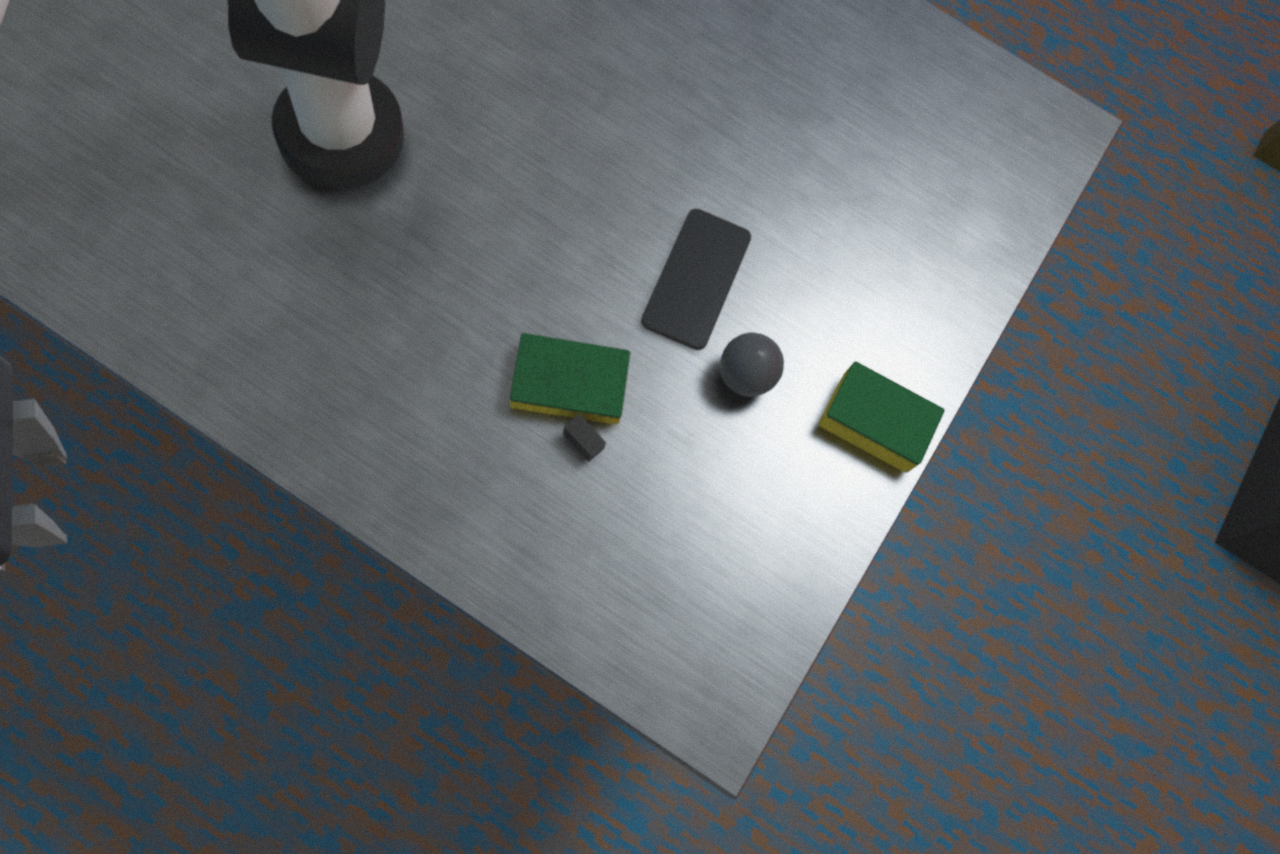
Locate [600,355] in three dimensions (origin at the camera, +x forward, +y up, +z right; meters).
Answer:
(1.069, 0.073, -0.040)

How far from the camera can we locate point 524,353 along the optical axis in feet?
3.48

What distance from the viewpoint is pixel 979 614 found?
192.3 cm

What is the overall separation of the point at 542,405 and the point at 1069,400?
4.606ft

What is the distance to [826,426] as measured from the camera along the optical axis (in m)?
1.09

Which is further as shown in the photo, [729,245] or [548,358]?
[729,245]

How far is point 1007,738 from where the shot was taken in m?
1.86

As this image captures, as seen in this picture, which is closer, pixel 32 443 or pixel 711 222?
pixel 32 443

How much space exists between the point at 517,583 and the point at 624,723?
168 millimetres

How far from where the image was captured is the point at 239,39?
924 millimetres

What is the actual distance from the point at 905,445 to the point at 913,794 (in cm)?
98.6

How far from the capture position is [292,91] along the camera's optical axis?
1.02 meters

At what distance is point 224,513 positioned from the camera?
5.942ft

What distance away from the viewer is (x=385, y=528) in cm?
101.6

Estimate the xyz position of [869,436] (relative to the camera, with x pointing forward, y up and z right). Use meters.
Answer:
(1.067, -0.010, 0.234)

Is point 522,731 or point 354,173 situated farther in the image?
point 522,731

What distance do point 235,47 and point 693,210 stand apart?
0.48 metres

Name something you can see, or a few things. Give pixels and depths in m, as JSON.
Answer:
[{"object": "sponge", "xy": [882, 417], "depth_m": 1.075}, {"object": "ball", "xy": [752, 364], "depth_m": 1.047}]
